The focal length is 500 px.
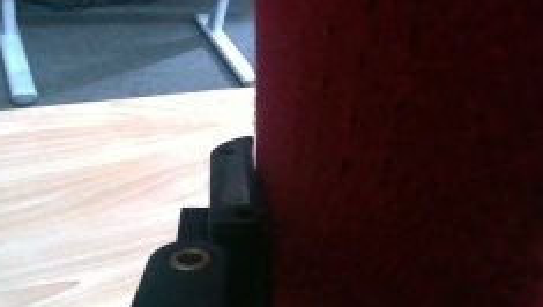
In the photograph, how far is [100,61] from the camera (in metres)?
1.581

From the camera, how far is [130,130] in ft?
1.476

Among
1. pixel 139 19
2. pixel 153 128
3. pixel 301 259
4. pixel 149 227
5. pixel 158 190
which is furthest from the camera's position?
pixel 139 19

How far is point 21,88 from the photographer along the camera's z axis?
1321 millimetres

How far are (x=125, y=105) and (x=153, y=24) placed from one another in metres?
1.503

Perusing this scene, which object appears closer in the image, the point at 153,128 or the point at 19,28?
the point at 153,128

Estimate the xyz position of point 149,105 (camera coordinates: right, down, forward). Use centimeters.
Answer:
(-12.2, -4.8, 48.7)

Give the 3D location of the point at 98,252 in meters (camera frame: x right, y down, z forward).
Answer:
(-0.121, 0.069, 0.337)

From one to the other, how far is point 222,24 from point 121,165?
5.601 feet

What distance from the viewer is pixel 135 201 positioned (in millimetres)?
384

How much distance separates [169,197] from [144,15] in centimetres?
168.2

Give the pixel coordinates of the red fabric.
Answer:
[472,141]

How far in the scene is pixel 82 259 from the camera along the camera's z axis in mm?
329

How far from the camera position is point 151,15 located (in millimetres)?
1940

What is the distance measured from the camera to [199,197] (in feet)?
1.341

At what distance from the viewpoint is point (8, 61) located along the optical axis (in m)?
1.404

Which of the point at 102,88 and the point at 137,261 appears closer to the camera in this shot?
the point at 137,261

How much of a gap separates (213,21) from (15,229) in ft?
5.389
